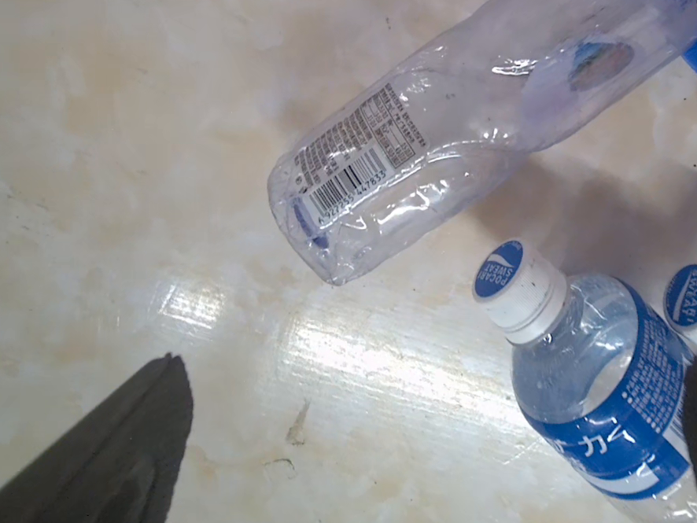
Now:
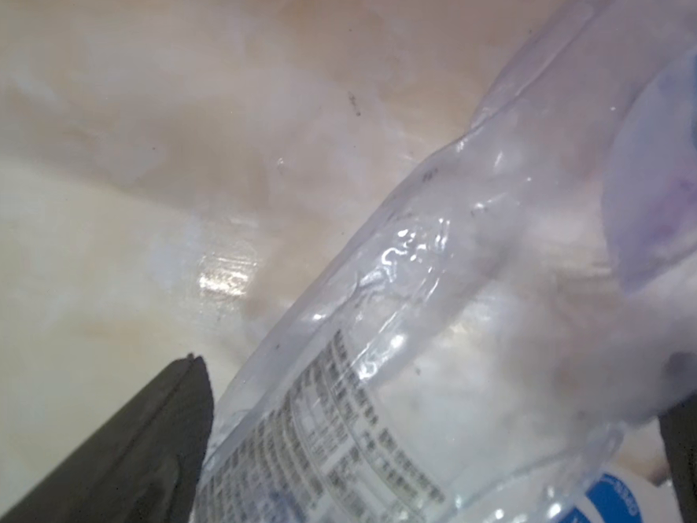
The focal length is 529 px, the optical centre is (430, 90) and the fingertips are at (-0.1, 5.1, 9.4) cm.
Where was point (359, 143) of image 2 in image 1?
[388, 41]
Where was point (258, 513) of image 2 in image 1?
[336, 148]
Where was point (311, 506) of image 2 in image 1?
[364, 144]
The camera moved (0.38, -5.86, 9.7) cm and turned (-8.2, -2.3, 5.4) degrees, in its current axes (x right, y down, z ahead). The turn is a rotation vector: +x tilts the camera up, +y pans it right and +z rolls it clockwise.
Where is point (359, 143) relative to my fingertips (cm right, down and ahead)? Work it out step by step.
In image 1: (388, 41)
Lens distortion: small
Corrected for the turn = (388, 41) rotated by (8.2, 2.3, -5.4) degrees = (400, -33)
Parallax in y = -33 - 143 = -176 px
Pixels from centre = -33 - 90 = -123 px
Depth = (focal length × move down - pixels from centre × move ahead) / parallax = (529 × (-5.86) - (-123) × 9.7) / (-176) = (-3099.94 - (-1193.1)) / (-176) = -1906.84 / (-176) = 10.8 cm
Right of the camera = (x - centre x) × depth / focal length = (359 - 430) × 10.8 / 529 = -1.4 cm
Down from the camera = (y - centre y) × depth / focal length = (143 - 90) × 10.8 / 529 = 1.1 cm
From the fingertips = (right, down, depth) - fingertips = (-1.4, 1.1, 10.8) - (-0.1, 5.1, 9.4) = (-1.3, -4.0, 1.4) cm
Between the fingers? no
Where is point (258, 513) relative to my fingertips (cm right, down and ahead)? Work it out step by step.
In image 1: (336, 148)
Lens distortion: small
Corrected for the turn = (336, 148) rotated by (8.2, 2.3, -5.4) degrees = (361, 80)
Parallax in y = 80 - 513 = -433 px
Pixels from centre = 80 - 90 = -10 px
Depth = (focal length × move down - pixels from centre × move ahead) / parallax = (529 × (-5.86) - (-10) × 9.7) / (-433) = (-3099.94 - (-97)) / (-433) = -3002.94 / (-433) = 6.9 cm
Right of the camera ≈ -2.3 cm
Down from the camera ≈ 5.2 cm
From the fingertips = (right, down, depth) - fingertips = (-2.3, 5.2, 6.9) - (-0.1, 5.1, 9.4) = (-2.2, 0.1, -2.5) cm
Between the fingers? maybe
